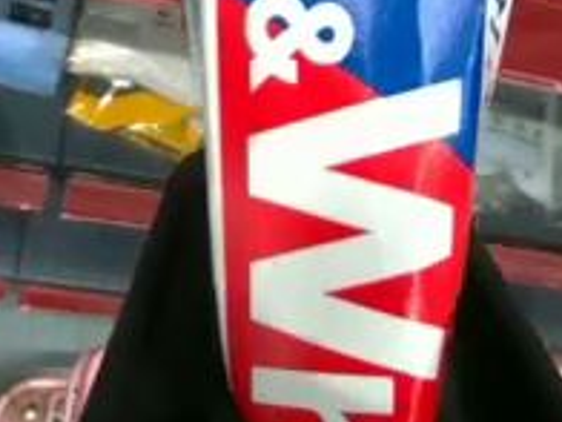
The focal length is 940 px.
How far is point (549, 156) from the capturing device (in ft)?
2.233

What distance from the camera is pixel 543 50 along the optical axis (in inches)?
12.32

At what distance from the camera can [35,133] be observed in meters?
0.650

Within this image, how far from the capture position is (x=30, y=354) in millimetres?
1081

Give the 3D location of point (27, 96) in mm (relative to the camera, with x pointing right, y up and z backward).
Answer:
(-180, 80, -650)

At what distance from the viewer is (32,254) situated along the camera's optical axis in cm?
103.3

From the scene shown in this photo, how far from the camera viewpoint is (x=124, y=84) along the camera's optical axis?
0.650m

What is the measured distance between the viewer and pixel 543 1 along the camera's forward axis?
0.975 feet

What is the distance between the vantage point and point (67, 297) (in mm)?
1034

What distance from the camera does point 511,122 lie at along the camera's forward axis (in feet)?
2.162
